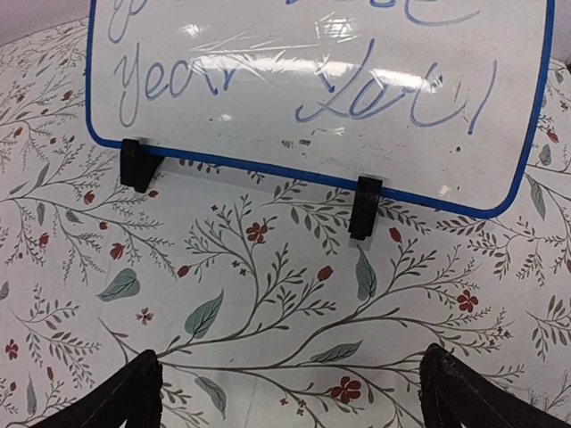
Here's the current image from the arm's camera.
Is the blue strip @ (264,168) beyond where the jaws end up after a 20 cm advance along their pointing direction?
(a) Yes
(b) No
b
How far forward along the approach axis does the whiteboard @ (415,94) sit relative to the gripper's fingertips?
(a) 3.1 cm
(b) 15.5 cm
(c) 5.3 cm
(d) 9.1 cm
d
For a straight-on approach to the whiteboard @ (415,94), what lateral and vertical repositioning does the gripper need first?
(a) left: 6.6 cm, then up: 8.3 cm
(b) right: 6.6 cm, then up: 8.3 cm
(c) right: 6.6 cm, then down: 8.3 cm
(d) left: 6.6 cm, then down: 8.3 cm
b
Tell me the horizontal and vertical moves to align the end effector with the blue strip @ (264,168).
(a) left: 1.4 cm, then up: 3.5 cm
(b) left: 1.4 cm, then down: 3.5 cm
a
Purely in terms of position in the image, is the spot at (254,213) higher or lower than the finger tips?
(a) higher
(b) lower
a
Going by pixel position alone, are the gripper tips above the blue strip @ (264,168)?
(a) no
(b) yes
a
